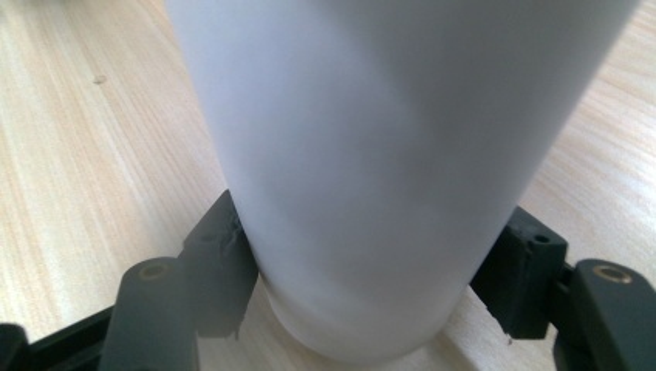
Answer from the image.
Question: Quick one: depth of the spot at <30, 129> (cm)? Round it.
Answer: It's 14 centimeters away.

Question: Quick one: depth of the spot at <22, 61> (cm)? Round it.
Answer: It's 17 centimeters away.

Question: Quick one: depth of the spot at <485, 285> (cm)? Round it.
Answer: It's 8 centimeters away.

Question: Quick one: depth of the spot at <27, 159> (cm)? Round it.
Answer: It's 13 centimeters away.

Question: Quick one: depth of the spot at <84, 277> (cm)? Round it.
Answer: It's 11 centimeters away.

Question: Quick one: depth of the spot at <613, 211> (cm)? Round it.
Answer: It's 12 centimeters away.

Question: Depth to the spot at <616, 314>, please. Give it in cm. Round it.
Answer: The depth is 5 centimeters.

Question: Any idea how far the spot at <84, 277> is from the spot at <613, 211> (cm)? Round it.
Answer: The distance is about 19 centimeters.

